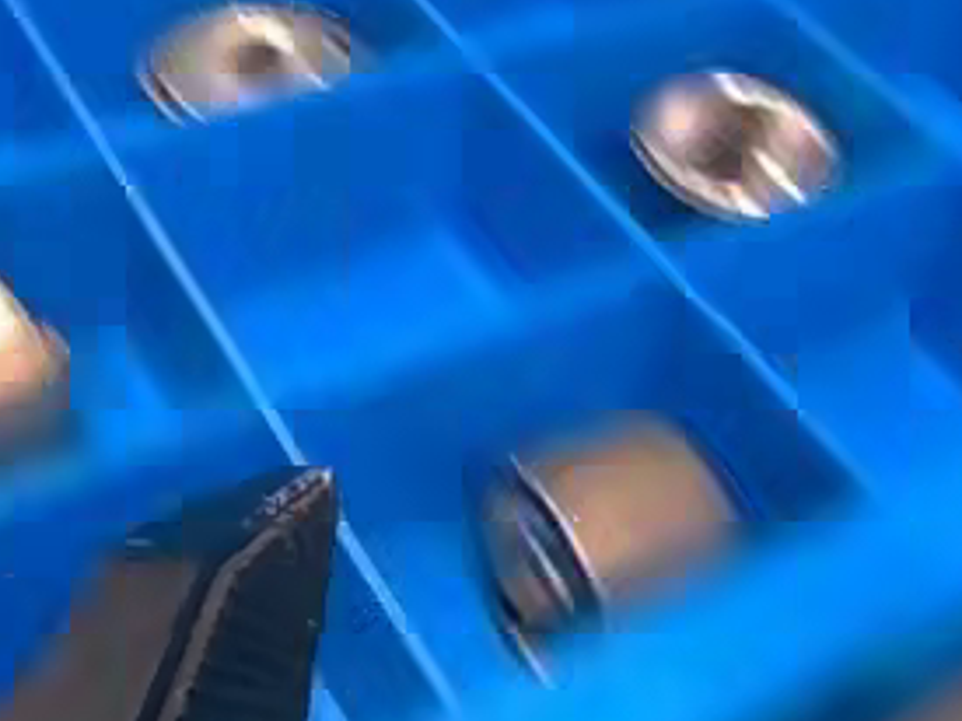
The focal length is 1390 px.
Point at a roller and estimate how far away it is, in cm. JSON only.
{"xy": [610, 509], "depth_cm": 17.1}
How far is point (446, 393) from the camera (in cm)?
17.6
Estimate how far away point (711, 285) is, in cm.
19.4
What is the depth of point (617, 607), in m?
0.166
